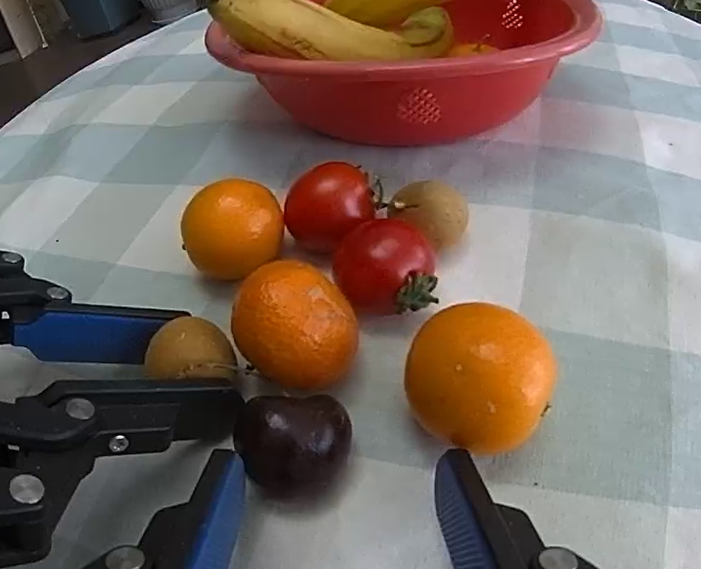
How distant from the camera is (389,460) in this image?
0.439 feet

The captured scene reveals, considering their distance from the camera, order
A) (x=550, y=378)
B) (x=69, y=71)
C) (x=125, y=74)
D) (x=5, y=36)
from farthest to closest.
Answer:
1. (x=5, y=36)
2. (x=69, y=71)
3. (x=125, y=74)
4. (x=550, y=378)

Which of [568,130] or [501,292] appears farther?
[568,130]

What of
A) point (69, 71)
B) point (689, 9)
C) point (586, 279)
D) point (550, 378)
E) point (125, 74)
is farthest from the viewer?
point (69, 71)

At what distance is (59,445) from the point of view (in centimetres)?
9.3

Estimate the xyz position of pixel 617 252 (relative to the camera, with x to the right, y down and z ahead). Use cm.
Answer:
(9.7, -1.3, 17.2)

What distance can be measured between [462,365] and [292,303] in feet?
0.155

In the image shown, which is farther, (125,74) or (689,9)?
(689,9)

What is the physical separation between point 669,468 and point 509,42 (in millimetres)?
248

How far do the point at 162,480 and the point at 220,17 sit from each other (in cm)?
16.7

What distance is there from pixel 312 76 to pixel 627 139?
0.504 ft

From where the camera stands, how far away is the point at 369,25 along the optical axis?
0.244 metres

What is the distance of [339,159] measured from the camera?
23.0 centimetres

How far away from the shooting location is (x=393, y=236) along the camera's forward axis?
0.157 metres

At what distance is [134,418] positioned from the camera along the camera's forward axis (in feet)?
0.374

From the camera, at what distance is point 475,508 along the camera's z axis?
0.089 metres

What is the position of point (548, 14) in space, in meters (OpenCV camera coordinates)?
(0.106, -0.148, 0.241)

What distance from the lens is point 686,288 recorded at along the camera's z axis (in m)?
0.157

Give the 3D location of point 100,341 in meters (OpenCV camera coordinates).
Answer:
(-0.076, 0.016, 0.145)

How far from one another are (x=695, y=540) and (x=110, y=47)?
99.90 inches

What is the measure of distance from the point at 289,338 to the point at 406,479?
4.8cm

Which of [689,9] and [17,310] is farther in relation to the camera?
[689,9]

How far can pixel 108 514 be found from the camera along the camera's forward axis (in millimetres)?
130
